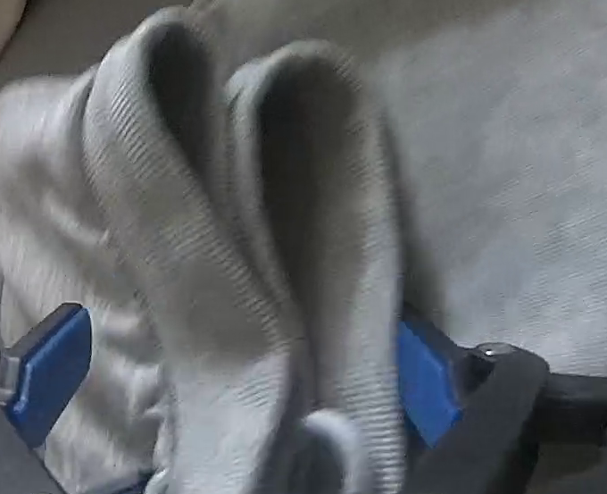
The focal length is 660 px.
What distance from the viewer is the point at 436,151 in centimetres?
15.1

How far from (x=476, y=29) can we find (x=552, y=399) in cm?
9.9

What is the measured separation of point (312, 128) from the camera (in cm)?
15.2

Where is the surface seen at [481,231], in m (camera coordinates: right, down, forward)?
(0.040, -0.003, 0.145)

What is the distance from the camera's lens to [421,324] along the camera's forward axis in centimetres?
13.1

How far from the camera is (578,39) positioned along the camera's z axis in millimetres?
133

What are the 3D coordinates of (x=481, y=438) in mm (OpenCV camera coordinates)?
(22, 23, 77)

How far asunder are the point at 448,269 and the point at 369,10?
7.4 centimetres

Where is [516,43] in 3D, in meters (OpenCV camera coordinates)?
(0.051, -0.046, 0.146)

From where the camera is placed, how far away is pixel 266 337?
0.135 meters

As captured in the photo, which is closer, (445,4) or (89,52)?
(445,4)

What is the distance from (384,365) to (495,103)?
0.214ft

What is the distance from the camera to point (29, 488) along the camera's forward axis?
0.212ft

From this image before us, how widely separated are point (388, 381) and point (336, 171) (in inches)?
1.90

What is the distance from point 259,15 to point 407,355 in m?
0.121

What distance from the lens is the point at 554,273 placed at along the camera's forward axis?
13.1cm

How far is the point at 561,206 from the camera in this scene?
13.2 centimetres

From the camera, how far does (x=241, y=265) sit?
0.444 feet

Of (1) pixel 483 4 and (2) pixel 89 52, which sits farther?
(2) pixel 89 52

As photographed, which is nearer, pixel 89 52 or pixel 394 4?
pixel 394 4

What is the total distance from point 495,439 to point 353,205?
0.077 metres
